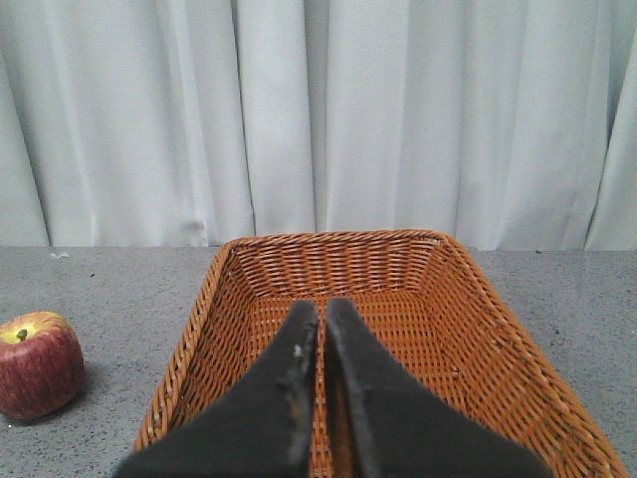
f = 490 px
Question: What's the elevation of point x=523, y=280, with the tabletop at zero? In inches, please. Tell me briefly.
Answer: Its height is 0.0 inches.

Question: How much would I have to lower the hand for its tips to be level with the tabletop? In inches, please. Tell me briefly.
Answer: The drop is 7.5 inches.

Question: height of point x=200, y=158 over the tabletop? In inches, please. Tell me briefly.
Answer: Its height is 4.9 inches.

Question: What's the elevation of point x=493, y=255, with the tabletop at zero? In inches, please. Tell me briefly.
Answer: Its height is 0.0 inches.

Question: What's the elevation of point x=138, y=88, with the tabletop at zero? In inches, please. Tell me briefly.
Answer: It's 8.2 inches up.

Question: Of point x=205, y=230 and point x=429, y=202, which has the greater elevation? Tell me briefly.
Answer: It's point x=429, y=202.

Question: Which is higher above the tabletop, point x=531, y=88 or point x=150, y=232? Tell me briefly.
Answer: Point x=531, y=88 is higher.

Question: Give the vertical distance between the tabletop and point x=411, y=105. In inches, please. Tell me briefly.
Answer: Its height is 7.3 inches.

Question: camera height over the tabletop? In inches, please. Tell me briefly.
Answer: The camera is at 10.3 inches.

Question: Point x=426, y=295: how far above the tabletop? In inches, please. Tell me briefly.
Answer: It's 0.9 inches up.

